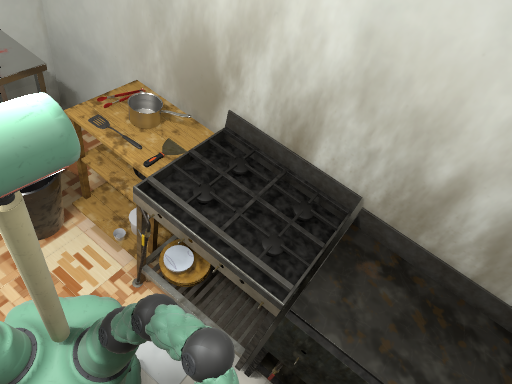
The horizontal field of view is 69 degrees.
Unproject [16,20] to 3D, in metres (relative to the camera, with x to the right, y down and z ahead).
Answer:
(-1.543, -1.105, 2.402)

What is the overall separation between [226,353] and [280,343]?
98.4 cm

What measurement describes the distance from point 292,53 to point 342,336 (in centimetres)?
118.0

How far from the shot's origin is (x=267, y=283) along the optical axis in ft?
5.111

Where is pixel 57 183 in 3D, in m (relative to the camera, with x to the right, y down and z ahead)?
(-1.119, -0.048, 2.102)

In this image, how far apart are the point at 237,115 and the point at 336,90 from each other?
0.574m

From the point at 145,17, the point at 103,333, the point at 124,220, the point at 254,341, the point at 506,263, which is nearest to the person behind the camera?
the point at 103,333

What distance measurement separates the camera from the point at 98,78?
255.2cm

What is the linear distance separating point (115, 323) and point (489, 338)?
5.111 feet

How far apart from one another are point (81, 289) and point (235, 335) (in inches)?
37.44

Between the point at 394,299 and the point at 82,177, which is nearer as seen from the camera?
the point at 394,299

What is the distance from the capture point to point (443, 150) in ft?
4.715

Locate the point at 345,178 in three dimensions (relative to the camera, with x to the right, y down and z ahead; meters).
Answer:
(0.427, -0.064, 1.780)

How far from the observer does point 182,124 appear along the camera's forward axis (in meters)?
2.090

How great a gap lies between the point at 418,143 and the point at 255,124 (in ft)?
2.645

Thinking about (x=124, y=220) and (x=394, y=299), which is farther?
(x=124, y=220)

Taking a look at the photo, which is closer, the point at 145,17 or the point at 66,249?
the point at 145,17

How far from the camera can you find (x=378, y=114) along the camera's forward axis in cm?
151.4

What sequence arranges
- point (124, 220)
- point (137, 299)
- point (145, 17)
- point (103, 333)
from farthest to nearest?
point (124, 220)
point (137, 299)
point (145, 17)
point (103, 333)

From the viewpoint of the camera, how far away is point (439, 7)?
1202mm

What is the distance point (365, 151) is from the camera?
1.639 m

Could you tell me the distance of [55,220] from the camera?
2.287 meters

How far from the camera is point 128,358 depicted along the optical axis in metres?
1.028
